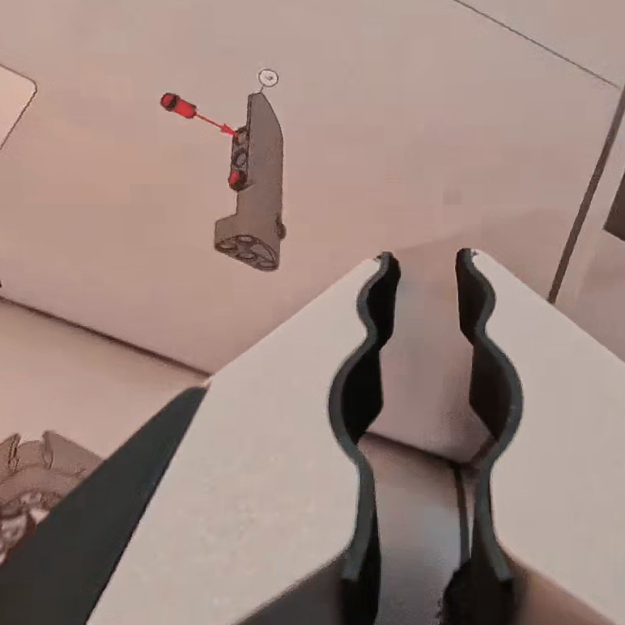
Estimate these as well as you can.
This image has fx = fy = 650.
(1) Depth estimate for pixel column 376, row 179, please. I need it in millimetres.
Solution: Approx. 160 mm.
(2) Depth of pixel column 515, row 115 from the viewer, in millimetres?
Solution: Approx. 166 mm.
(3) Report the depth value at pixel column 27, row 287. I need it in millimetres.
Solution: Approx. 156 mm.
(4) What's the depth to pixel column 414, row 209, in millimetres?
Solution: Approx. 160 mm.
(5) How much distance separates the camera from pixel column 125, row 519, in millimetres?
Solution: Approx. 79 mm.
